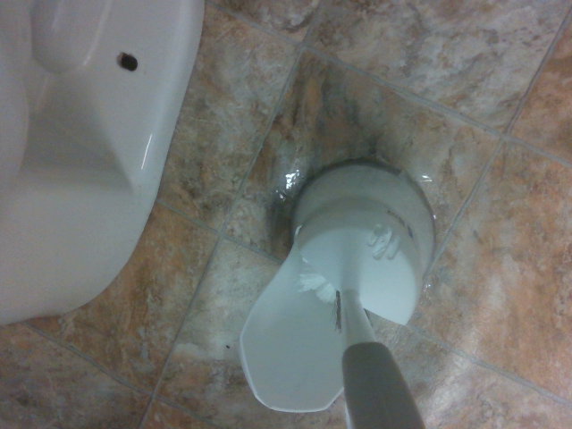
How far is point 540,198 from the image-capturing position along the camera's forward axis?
0.492 m

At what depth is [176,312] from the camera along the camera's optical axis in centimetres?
57.4

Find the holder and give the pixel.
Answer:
(361, 241)

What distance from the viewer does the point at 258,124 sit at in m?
0.514

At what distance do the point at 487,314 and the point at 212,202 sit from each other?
288 millimetres

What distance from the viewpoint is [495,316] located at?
523 millimetres

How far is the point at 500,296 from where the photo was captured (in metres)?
0.517

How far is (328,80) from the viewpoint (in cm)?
49.6

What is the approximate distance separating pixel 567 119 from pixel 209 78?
32.0cm

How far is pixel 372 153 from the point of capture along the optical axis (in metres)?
0.504

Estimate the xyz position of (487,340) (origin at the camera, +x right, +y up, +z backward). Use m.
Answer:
(0.197, -0.122, -0.530)

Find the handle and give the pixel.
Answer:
[376,384]

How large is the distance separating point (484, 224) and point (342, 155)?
146 mm

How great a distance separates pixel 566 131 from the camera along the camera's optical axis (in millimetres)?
476

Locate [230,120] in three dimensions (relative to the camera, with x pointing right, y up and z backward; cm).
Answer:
(-5.1, 9.1, -51.8)

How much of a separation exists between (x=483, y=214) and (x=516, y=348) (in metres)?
0.137
